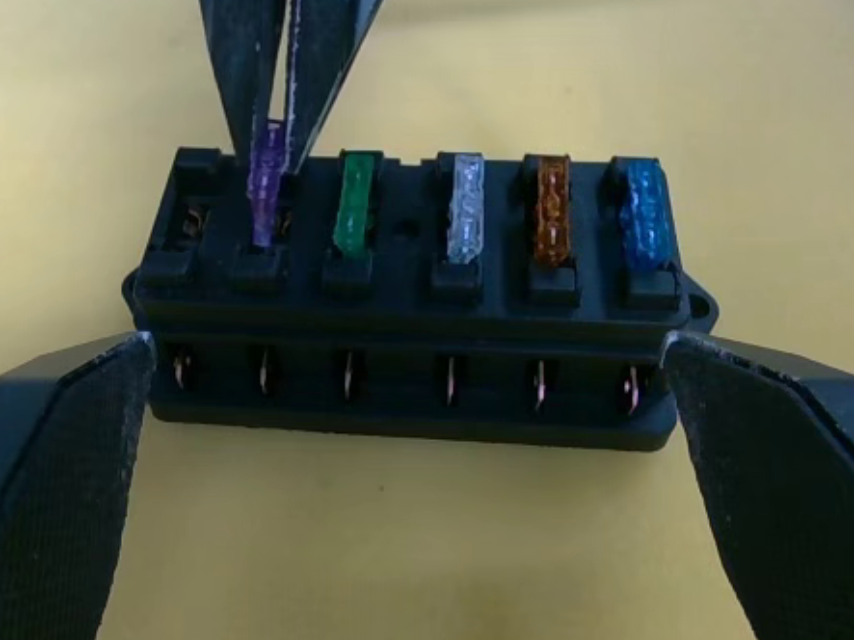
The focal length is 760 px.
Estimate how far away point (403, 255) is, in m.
0.126
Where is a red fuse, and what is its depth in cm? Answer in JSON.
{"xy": [554, 245], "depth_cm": 12.0}
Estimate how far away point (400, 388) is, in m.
0.133
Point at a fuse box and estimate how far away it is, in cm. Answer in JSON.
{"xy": [463, 297], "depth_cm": 11.9}
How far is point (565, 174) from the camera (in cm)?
12.7
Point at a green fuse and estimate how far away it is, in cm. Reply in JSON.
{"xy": [361, 164], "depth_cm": 12.9}
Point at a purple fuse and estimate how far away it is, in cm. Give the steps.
Position in the image: (266, 172)
Endpoints: (253, 244), (275, 121)
Apparent size = √((275 − 253)² + (244 − 121)²) = 125 px
Actual size ≈ 2.0 cm
Depth = focal length × actual size ÷ apparent size = 760 × 2.0 ÷ 125 = 12.2 cm
